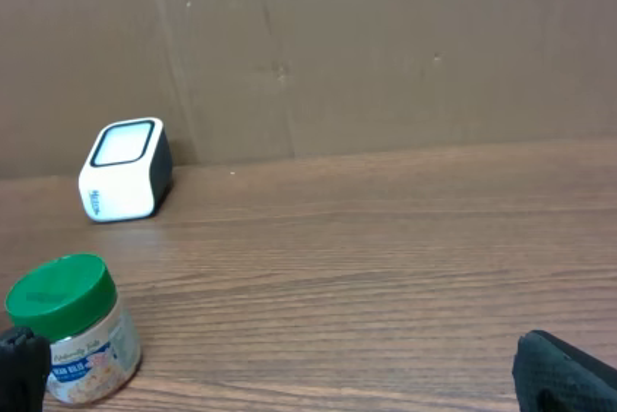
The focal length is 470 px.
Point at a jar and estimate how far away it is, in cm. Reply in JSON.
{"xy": [63, 300], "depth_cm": 29.9}
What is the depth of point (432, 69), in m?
0.568
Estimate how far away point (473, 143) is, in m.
0.597
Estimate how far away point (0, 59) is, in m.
0.701
